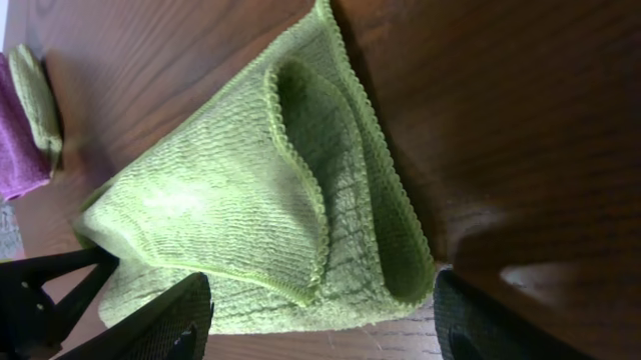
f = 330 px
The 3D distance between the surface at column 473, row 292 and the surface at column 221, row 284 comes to 12.6 cm.
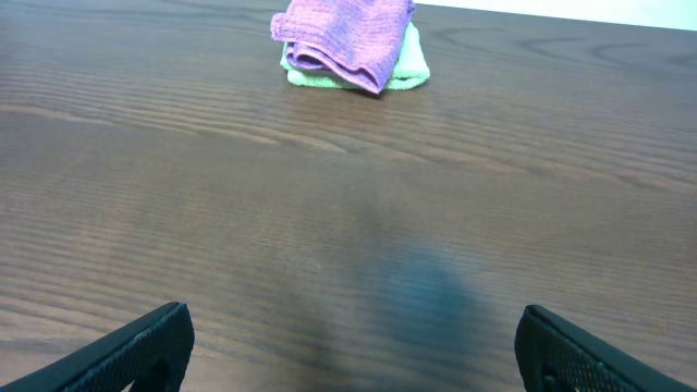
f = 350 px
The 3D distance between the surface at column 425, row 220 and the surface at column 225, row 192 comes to 15.6 cm.
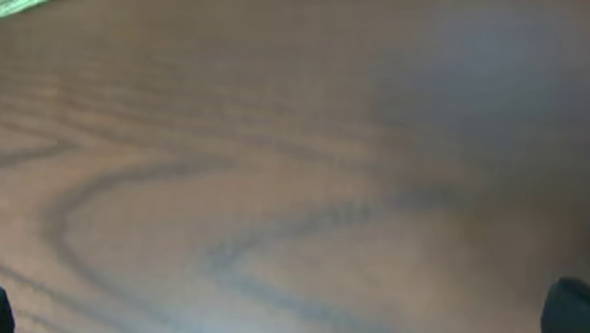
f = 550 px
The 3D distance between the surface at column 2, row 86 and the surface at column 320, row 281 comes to 22.3 cm.
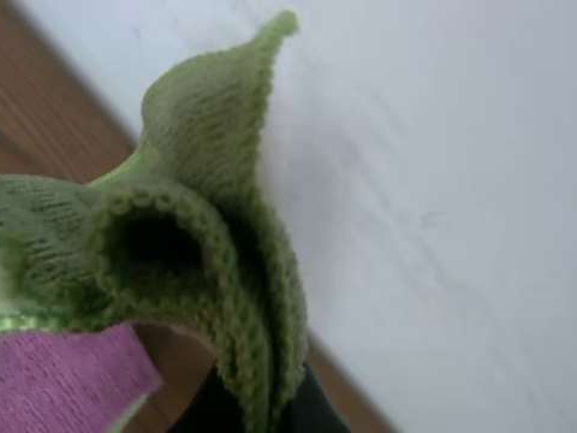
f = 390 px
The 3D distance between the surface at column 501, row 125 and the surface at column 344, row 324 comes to 23.5 cm.
